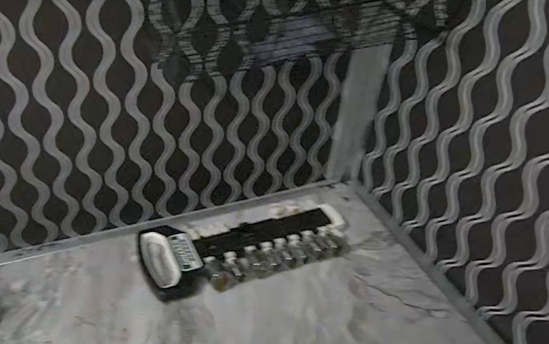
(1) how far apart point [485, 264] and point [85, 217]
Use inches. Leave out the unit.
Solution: 23.4
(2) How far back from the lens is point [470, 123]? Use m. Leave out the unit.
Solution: 0.699
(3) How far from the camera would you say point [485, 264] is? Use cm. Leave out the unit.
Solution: 71.1
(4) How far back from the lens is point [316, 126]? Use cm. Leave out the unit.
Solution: 87.5
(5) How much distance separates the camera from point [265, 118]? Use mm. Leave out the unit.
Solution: 808
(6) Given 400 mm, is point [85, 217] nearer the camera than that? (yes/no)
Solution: No
